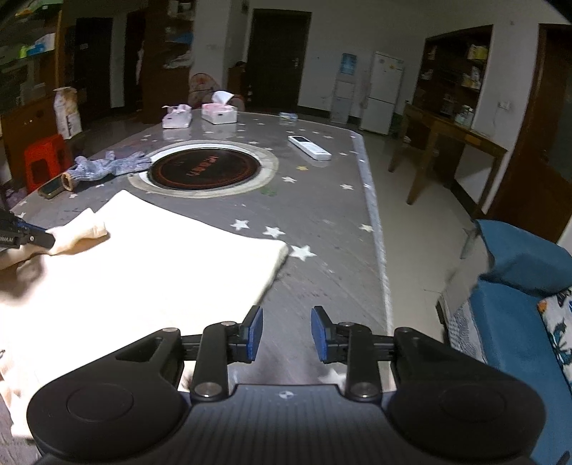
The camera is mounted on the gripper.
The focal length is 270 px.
Say how far the round black cooktop at 204,171 is from the blue-grey knitted glove at 111,165. Report lengths in m. Format: JSON
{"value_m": 0.21}

Quick one: depth of the round black cooktop at 204,171? Report lengths in m. Format: JSON
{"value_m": 0.50}

Please report the distance between the lens and the white remote control at 309,147. Report lengths in m. Format: JSON
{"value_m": 0.64}

Could you check if the blue-grey knitted glove at 111,165 is closer to the camera than 0.2 metres? Format: JSON
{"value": false}

The surface at 359,55 — depth? Report lengths in m. Format: JSON
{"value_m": 3.62}

